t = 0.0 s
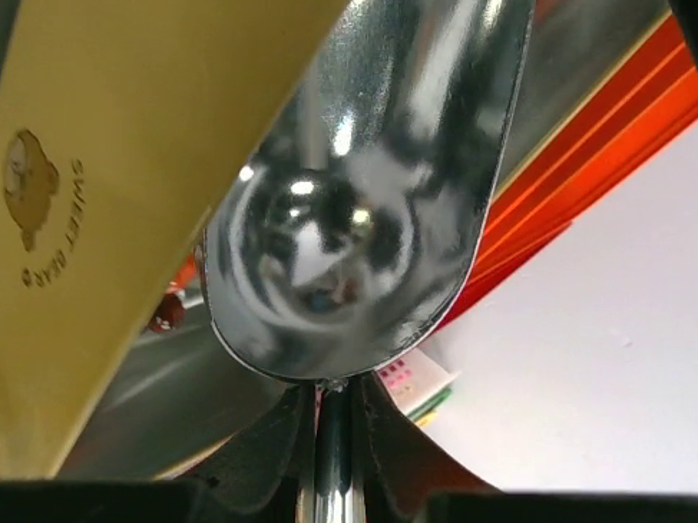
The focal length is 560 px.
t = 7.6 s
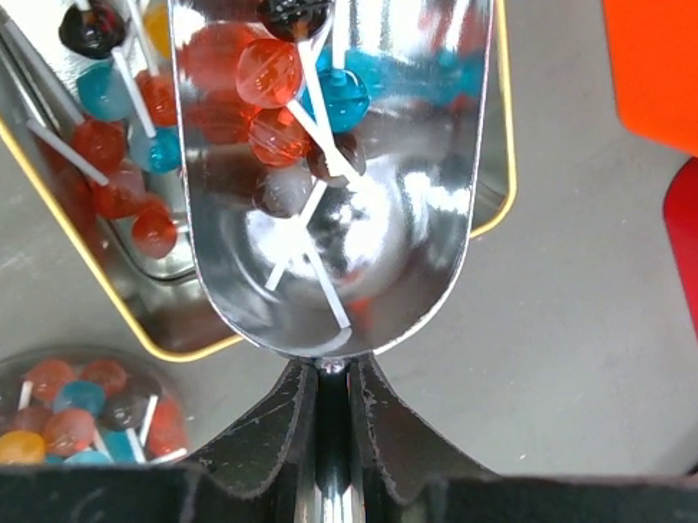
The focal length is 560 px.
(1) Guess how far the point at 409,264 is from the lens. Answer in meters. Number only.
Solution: 0.133
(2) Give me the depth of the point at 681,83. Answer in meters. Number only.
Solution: 0.198
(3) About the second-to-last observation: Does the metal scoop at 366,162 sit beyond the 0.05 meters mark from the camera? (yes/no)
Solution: Yes.
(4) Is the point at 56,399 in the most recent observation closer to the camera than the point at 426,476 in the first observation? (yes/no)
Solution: No.
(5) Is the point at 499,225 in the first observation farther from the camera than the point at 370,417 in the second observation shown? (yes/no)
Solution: Yes.
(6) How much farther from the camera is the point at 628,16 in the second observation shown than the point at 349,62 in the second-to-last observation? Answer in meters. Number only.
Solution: 0.094
